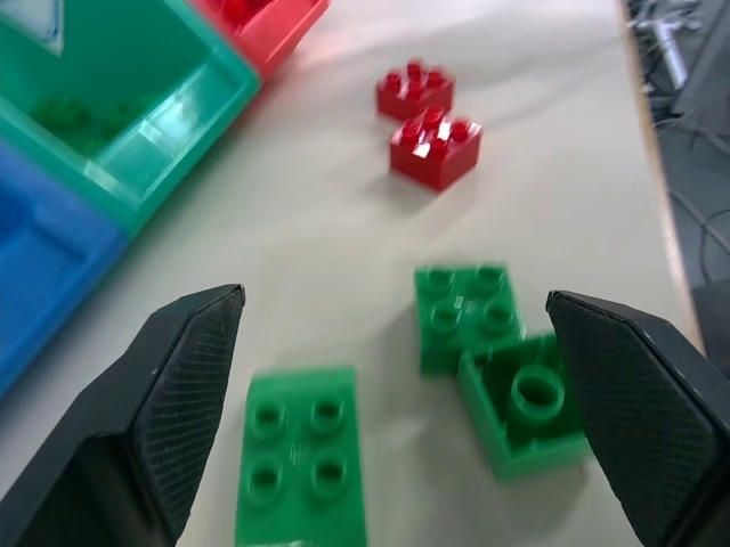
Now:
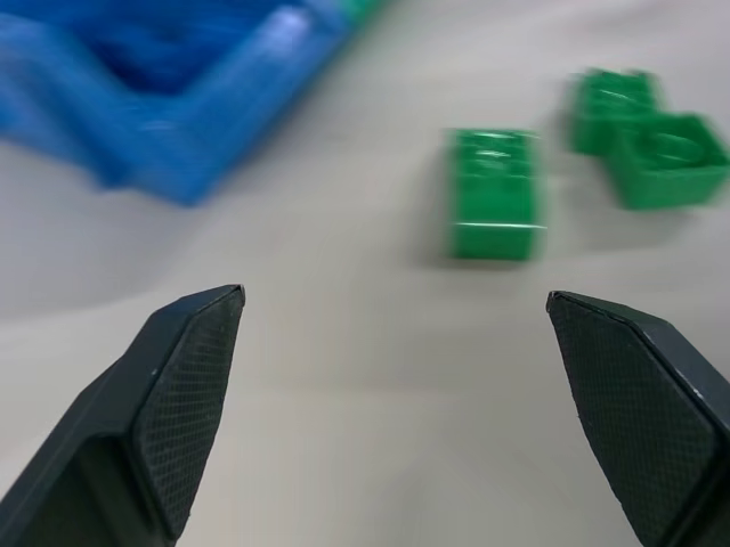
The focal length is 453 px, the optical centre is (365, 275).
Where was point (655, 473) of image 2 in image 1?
on the gripper
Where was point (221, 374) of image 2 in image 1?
on the gripper
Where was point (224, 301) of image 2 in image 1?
on the gripper
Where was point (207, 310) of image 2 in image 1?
on the gripper
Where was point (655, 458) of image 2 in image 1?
on the gripper
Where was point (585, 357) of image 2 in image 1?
on the gripper
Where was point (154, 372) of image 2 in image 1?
on the gripper
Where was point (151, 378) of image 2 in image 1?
on the gripper
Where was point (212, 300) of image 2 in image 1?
on the gripper
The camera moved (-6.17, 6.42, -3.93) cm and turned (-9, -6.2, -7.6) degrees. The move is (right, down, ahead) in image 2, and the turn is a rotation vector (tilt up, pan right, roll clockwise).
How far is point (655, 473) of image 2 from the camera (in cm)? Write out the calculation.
In image 1: it moves with the camera, so can't triangulate
Depth: about 6.6 cm
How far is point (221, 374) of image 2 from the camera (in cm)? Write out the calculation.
In image 1: it moves with the camera, so can't triangulate
Depth: about 8.8 cm
